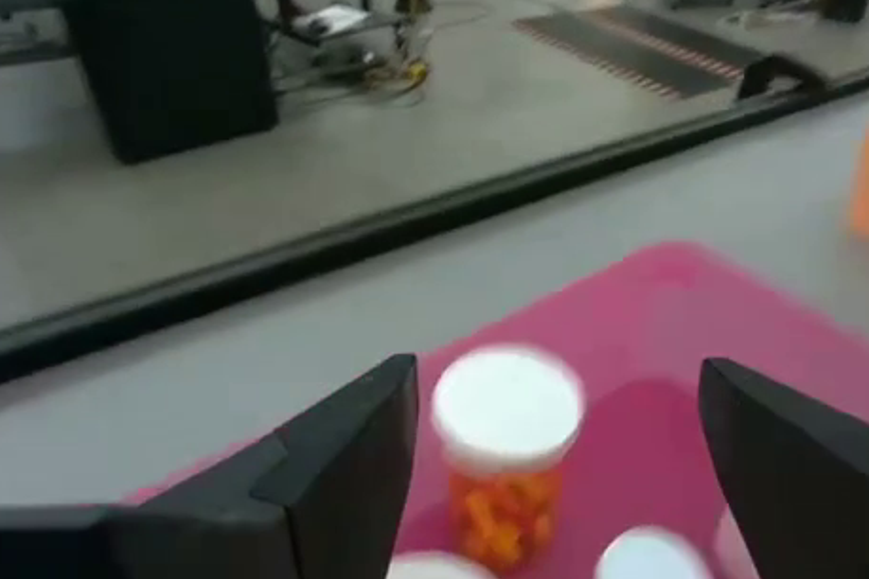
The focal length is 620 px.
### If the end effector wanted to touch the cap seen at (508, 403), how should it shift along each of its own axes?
1.0 centimetres to the left, 4.5 centimetres down, 6.4 centimetres forward

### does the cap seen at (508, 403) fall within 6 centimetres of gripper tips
nope

